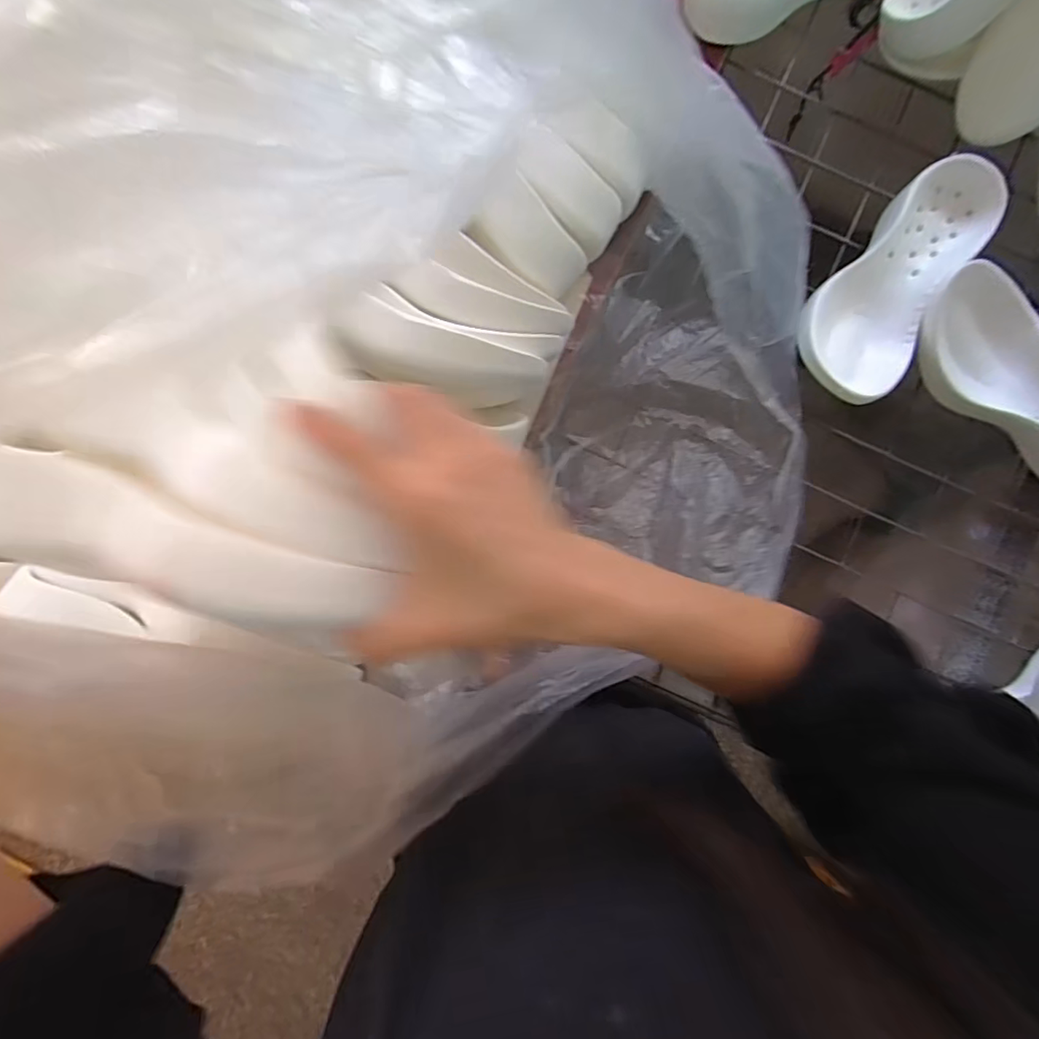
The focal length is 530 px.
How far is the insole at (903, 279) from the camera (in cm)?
54.0
